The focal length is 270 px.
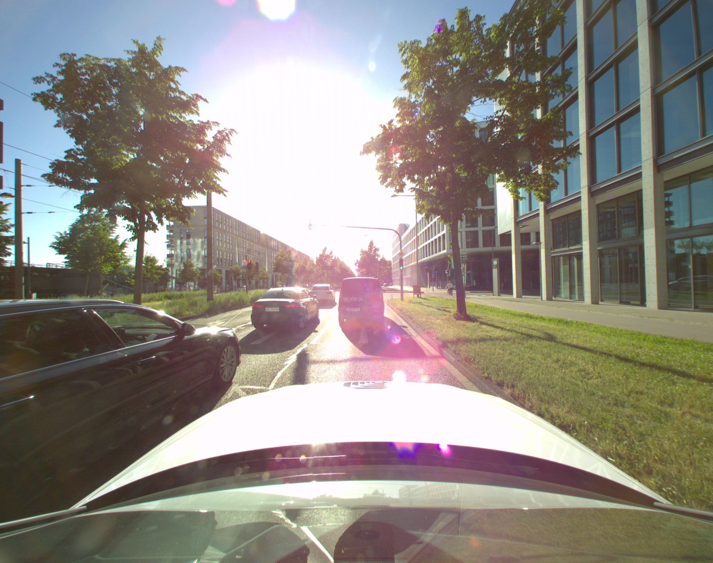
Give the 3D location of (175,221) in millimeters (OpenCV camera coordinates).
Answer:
(-8577, -2656, 12298)

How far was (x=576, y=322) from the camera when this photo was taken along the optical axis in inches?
388

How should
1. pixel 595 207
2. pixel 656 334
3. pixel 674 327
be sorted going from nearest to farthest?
pixel 656 334
pixel 674 327
pixel 595 207

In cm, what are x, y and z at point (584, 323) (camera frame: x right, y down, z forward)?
(817, 156, 978)

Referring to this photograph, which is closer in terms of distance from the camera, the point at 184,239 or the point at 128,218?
the point at 128,218

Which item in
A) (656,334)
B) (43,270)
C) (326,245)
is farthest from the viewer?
(326,245)

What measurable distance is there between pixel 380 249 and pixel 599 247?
49121mm

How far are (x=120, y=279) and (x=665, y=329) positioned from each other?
9345cm

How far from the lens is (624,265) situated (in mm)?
16917

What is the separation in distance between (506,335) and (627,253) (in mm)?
16374

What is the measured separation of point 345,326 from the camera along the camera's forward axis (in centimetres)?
959

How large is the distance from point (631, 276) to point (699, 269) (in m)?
3.44

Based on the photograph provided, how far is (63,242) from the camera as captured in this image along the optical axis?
29.5 m

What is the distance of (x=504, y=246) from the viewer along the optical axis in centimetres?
4358

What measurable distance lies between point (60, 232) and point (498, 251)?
192ft

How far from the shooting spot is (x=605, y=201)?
18.0m

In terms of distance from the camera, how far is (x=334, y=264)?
6460 centimetres

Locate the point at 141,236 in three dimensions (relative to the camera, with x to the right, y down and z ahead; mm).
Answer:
(-8480, -1679, 10293)

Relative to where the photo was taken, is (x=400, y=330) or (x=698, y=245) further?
(x=698, y=245)

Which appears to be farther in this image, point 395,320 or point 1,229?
point 1,229

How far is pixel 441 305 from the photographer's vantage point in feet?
51.0

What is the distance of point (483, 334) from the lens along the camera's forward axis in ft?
23.2

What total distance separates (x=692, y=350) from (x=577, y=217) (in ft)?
70.2
